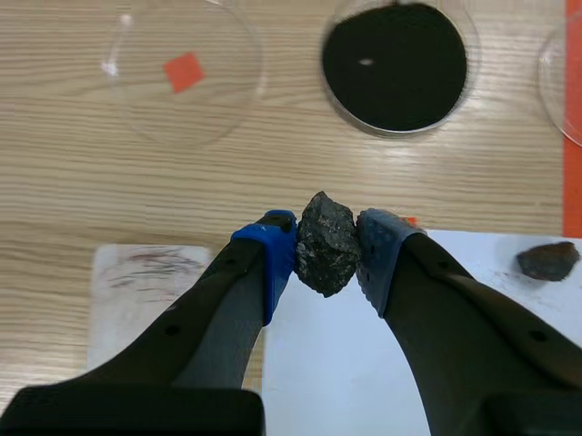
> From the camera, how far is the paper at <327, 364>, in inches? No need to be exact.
About 8 in
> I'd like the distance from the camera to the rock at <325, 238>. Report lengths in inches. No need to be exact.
About 5 in
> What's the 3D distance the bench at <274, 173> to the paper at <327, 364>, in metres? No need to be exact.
About 0.11 m
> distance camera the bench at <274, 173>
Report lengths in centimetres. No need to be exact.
About 21 cm
